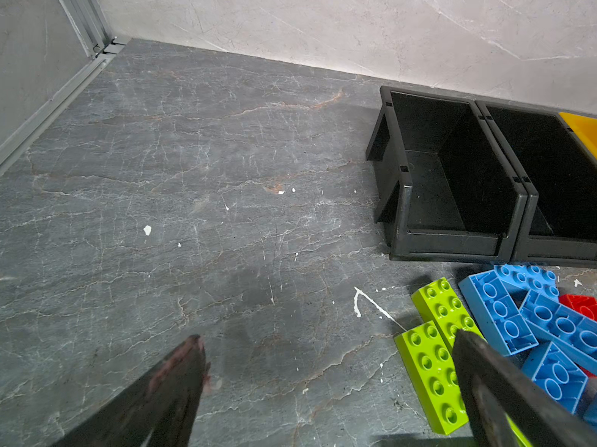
the red lego at [582, 303] offset from fingertips along pointing direction	5.0 inches
the green brick at [437, 303] offset from fingertips along pointing direction	4.1 inches
sideways offset of the green brick at [437, 303] from fingertips	right 3.8 inches
